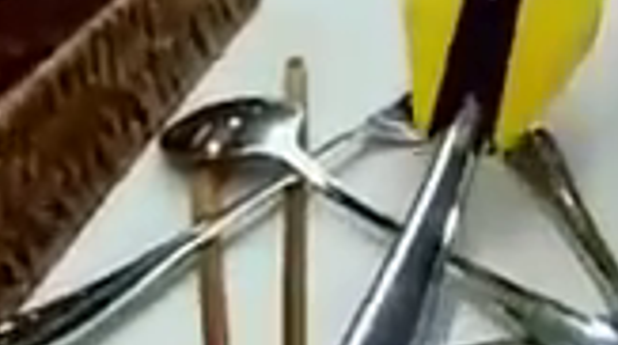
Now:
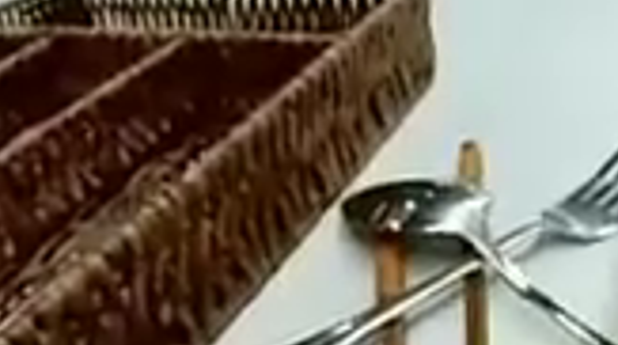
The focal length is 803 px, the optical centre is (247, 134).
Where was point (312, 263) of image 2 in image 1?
[132, 193]
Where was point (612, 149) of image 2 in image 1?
hidden
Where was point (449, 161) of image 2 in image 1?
[274, 79]
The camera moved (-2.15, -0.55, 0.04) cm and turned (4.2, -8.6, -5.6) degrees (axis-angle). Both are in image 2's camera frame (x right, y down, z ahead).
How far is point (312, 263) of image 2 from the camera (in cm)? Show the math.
In image 1: (132, 193)
Lens distortion: small
Without the rotation = (132, 193) rotated by (-4.2, 8.6, 5.6) degrees = (245, 246)
Disparity in x = 245 − 312 = -67 px
Pixels from centre = 245 − 247 = -2 px
Depth = (focal length × move right − pixels from centre × move ahead) ÷ disparity = (803 × (-2.15) − (-2) × 0.04) ÷ (-67) = (-1726.45 − (-0.08)) ÷ (-67) = -1726.37 ÷ (-67) = 25.8 cm
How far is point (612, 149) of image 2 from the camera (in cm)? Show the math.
In image 1: hidden, so can't triangulate
Depth by eye ≈ 28.9 cm
